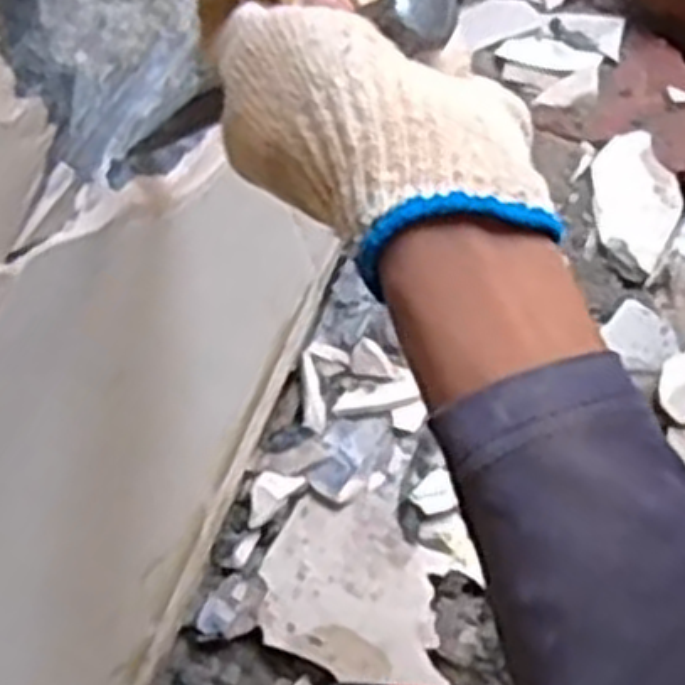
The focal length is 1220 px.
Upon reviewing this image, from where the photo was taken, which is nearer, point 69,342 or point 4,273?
point 4,273

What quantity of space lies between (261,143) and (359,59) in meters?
0.039

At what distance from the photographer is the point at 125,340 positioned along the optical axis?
0.503m

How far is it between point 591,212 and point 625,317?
0.224ft

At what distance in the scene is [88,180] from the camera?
0.454 meters

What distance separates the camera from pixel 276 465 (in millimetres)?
730

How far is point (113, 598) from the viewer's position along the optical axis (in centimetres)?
58.7

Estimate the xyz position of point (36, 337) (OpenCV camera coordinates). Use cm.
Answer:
(-10.4, -0.3, 44.0)

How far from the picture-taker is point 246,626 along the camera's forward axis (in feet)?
2.329

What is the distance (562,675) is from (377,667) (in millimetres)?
382

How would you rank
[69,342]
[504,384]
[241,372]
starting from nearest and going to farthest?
[504,384] < [69,342] < [241,372]

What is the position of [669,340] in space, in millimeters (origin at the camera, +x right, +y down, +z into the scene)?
(197, 0, 722)

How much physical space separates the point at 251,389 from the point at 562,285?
13.29 inches

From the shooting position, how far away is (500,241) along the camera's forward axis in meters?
0.328

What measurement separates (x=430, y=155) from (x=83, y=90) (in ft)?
0.530

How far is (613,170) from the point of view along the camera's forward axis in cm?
74.3

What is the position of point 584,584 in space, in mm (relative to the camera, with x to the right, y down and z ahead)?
(60, 60, 306)

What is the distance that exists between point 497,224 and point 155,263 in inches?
8.34

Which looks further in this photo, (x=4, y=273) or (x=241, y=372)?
(x=241, y=372)

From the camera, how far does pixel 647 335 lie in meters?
0.721

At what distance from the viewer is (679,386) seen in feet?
2.347

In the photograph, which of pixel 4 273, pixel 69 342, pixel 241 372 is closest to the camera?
pixel 4 273
